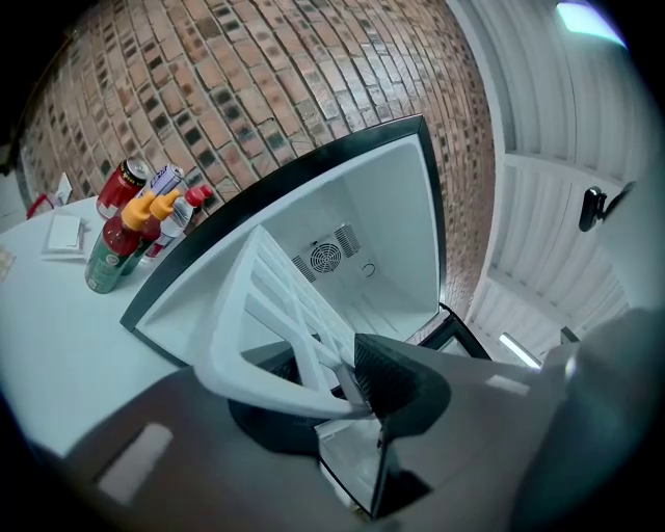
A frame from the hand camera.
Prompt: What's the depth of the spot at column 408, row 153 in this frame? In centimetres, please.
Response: Approximately 16 cm.

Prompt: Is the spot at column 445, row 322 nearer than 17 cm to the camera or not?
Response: Nope.

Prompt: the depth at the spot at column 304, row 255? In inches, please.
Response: Approximately 15 in.

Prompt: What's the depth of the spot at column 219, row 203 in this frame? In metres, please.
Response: Approximately 0.36 m.

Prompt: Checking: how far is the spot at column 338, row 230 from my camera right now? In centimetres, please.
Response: Approximately 38 cm.

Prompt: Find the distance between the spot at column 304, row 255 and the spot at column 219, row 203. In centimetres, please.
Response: Approximately 28 cm.

